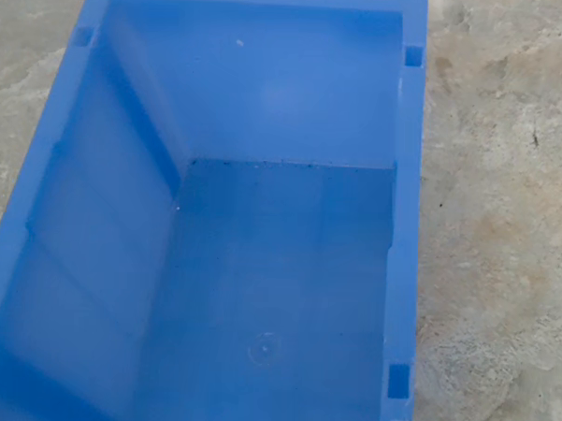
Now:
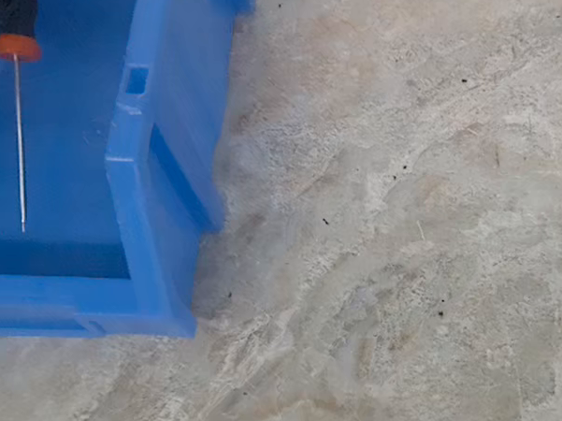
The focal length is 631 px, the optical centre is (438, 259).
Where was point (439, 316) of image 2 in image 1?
out of view
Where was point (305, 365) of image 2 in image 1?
out of view
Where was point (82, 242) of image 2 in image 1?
out of view
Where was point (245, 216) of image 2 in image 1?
out of view
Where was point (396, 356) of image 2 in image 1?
out of view
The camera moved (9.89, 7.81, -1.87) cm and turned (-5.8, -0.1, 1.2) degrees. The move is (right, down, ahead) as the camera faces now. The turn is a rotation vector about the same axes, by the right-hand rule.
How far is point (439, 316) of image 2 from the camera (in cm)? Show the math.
In image 1: out of view, so can't triangulate
Estimated depth ≈ 32.1 cm
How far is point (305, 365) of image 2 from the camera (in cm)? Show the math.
In image 1: out of view, so can't triangulate
Estimated depth ≈ 31.0 cm
